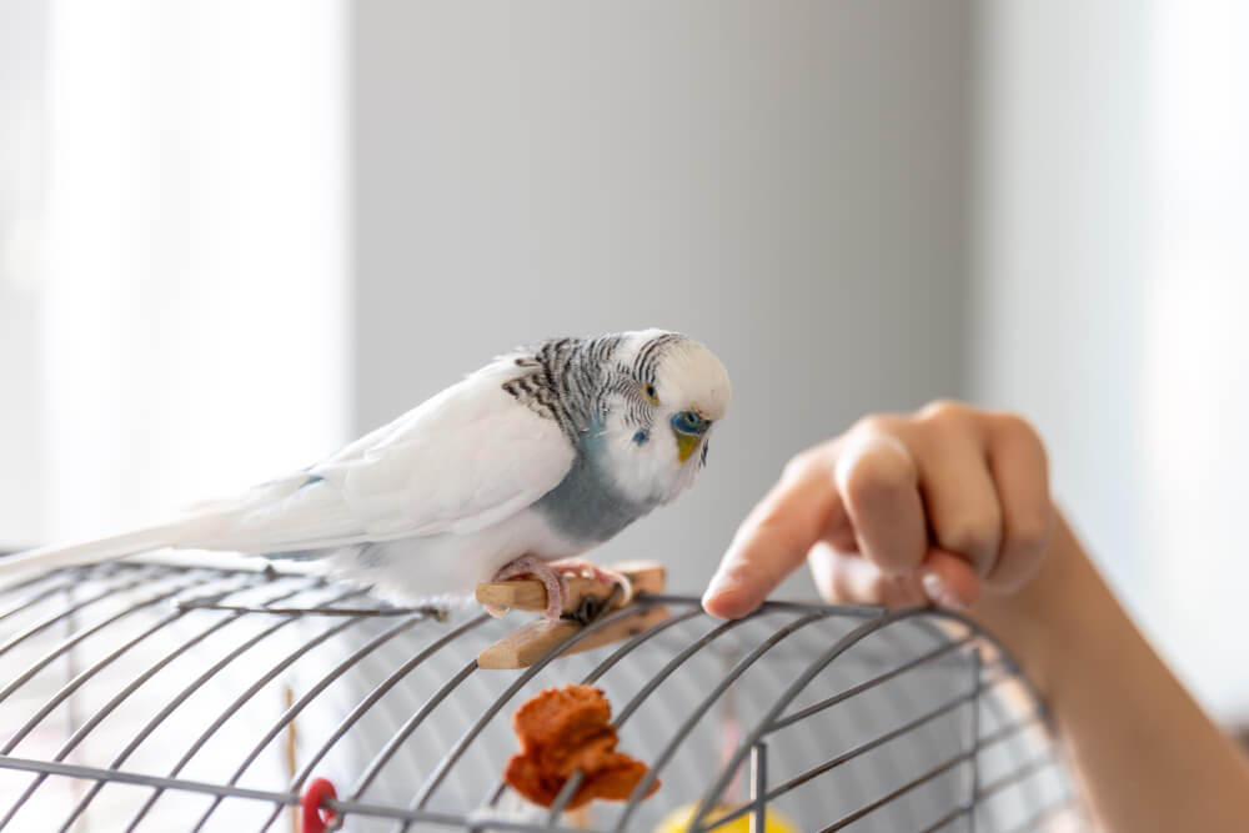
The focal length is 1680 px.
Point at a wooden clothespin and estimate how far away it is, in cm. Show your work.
Position in the image: (563, 628)
Edge pixels: (478, 653), (663, 586)
Span in pixels = sqrt((663 - 478)^2 + (653 - 586)^2) = 197 px
Physical span: about 5.3 cm
Depth = focal length * physical span / span in pixels = 1680 * 5.3 / 197 = 45.2 cm
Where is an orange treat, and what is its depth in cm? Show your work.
Position in the image: (570, 748)
Edge pixels: (512, 717), (652, 792)
Span in pixels = sqrt((652 - 512)^2 + (792 - 717)^2) = 159 px
Physical span: about 3.8 cm
Depth = focal length * physical span / span in pixels = 1680 * 3.8 / 159 = 40.2 cm
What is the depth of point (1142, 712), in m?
0.607
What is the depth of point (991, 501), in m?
0.551
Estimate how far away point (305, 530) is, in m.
0.431
